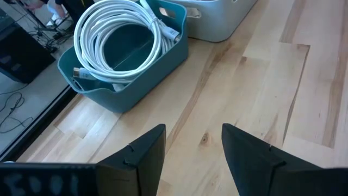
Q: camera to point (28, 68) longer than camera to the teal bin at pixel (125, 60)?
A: yes
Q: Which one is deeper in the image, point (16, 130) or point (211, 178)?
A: point (16, 130)
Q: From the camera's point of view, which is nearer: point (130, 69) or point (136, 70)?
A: point (136, 70)
